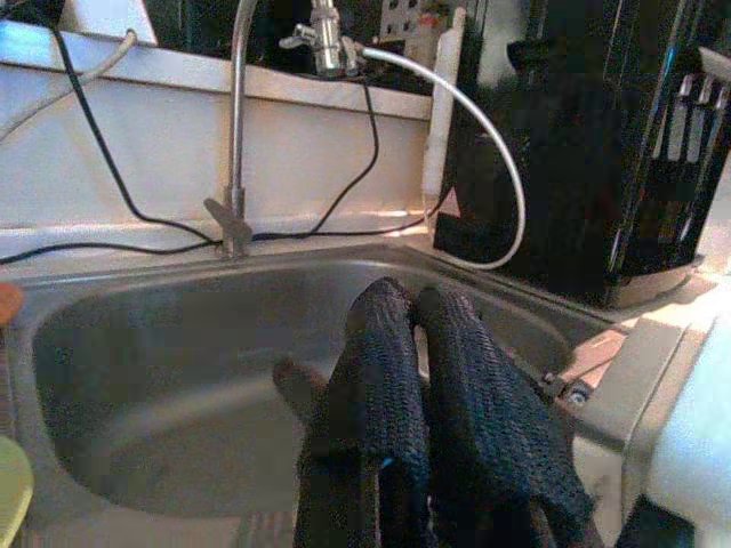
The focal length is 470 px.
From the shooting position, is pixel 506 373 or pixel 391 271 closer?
pixel 506 373

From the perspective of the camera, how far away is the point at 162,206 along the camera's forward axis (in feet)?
1.833

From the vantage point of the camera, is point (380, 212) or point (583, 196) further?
point (380, 212)

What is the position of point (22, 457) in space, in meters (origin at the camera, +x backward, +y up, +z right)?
(-0.212, -0.085, -0.162)

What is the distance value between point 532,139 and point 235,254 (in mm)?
397

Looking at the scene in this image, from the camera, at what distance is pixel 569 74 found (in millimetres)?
525

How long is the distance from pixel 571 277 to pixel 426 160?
291 millimetres

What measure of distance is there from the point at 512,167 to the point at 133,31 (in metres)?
0.411

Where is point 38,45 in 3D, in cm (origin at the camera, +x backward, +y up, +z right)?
(-42.3, 21.3, -30.9)

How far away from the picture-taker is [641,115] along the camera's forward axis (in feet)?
1.563

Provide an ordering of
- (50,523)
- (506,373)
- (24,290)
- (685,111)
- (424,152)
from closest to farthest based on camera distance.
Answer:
(506,373) < (50,523) < (24,290) < (685,111) < (424,152)

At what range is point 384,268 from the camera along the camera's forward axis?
0.645m

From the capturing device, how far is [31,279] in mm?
445

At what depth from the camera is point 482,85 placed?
0.617 m

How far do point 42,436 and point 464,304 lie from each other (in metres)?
0.274

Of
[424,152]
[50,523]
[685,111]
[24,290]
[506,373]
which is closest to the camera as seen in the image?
[506,373]

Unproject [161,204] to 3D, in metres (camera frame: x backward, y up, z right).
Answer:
(-0.557, 0.084, -0.255)

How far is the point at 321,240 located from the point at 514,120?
0.315 metres

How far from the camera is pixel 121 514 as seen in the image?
209mm

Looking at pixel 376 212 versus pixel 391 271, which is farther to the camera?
pixel 376 212

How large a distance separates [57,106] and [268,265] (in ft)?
0.891

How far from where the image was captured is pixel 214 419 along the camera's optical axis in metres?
0.535

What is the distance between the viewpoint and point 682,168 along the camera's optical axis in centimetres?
56.7
